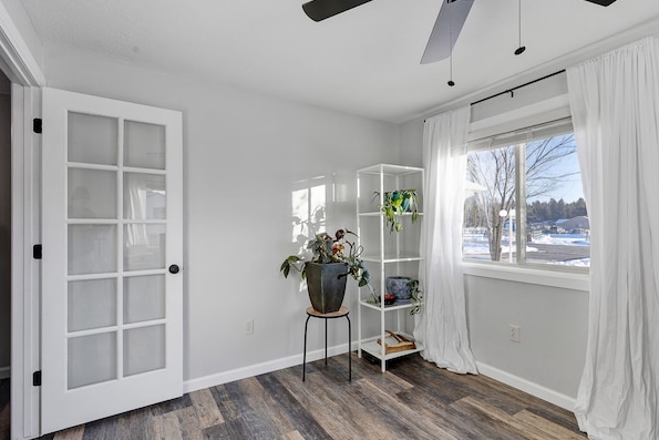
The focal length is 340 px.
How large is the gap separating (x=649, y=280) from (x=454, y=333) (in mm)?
1368

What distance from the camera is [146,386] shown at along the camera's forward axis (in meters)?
2.21

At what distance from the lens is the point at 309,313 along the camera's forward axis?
268 centimetres

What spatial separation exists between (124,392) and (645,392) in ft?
9.96

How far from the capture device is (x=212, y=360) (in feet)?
8.41

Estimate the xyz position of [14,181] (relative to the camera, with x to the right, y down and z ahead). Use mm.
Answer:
(-1792, -220, 1901)

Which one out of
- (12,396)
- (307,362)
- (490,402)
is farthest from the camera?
(307,362)

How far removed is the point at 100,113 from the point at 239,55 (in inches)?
37.2

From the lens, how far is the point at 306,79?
2539 mm

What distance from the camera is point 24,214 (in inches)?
75.6

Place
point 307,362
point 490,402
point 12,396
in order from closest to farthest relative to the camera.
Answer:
point 12,396, point 490,402, point 307,362

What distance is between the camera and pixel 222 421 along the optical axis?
2105 millimetres

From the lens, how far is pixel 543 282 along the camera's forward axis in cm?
238

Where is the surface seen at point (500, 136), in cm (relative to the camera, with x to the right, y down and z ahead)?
(135, -66, 270)

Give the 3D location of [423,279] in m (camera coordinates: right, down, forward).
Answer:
(0.87, 0.56, 3.15)

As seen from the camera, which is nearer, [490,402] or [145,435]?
[145,435]

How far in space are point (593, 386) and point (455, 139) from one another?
1943 millimetres

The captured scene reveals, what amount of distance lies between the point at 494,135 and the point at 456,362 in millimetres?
1882

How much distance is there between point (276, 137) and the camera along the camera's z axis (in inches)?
113

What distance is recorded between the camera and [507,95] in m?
2.60

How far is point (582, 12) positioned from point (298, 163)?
2.07 meters

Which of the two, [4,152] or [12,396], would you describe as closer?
[12,396]

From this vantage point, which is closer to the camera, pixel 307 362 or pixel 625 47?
pixel 625 47
